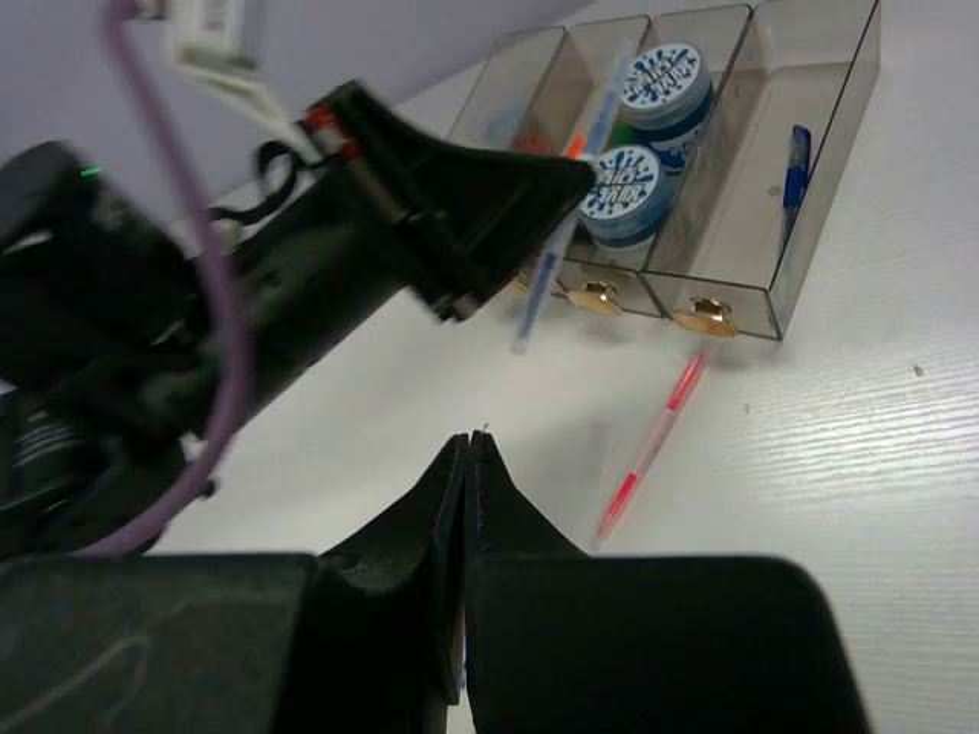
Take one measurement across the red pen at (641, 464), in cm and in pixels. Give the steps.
True span ≈ 14.0 cm
Opposite edges: (600, 539), (702, 353)
Span in the image = √((702 − 600)² + (539 − 353)²) = 212 px
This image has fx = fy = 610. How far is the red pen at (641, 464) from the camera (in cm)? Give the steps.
Distance from the camera = focal length × true span / span in the image = 610 × 14.0 / 212 = 40.3 cm
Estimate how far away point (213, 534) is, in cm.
58.8
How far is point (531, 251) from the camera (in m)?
0.268
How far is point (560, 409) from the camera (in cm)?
44.4
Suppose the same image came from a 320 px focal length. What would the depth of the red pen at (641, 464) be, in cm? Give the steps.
Distance from the camera = focal length × true span / span in the image = 320 × 14.0 / 212 = 21.1 cm
